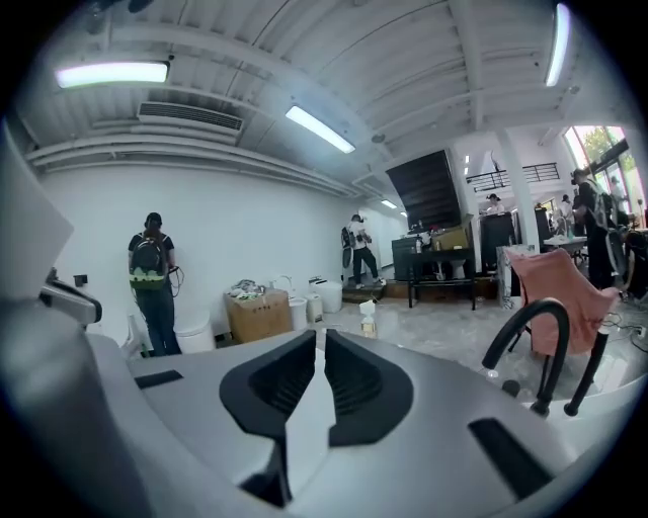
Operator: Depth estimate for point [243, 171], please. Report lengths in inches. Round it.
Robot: Approx. 85 in.
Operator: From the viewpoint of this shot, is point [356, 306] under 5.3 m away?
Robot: Yes.
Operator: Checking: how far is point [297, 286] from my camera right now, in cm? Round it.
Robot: Approx. 281 cm.
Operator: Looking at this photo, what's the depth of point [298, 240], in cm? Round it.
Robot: Approx. 298 cm.
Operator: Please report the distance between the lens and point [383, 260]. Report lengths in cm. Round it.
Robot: Approx. 550 cm.
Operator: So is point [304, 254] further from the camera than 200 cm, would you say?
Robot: Yes.
